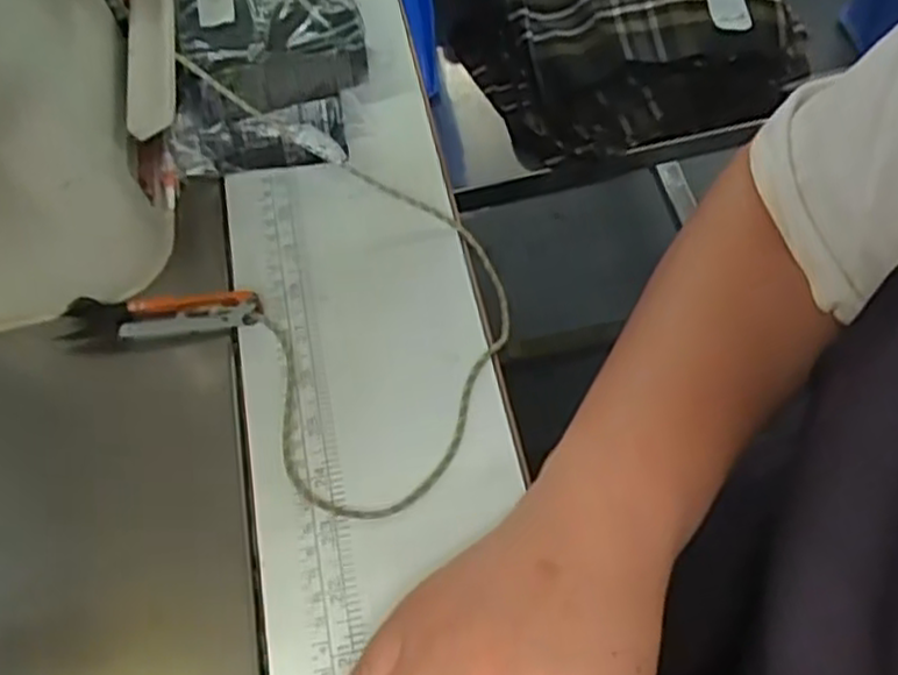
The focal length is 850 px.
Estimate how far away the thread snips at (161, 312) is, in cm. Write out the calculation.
Opposite edges: (61, 317), (263, 309)
Actual span ~ 10.0 cm
Span in pixels = sqrt((263 - 61)**2 + (317 - 309)**2) = 202 px
Distance = focal length * actual span / span in pixels = 850 * 10.0 / 202 = 42.1 cm
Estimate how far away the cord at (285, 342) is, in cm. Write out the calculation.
Opposite edges: (195, 63), (317, 508)
Actual span ~ 21.4 cm
Span in pixels = sqrt((317 - 195)**2 + (508 - 63)**2) = 461 px
Distance = focal length * actual span / span in pixels = 850 * 21.4 / 461 = 39.5 cm
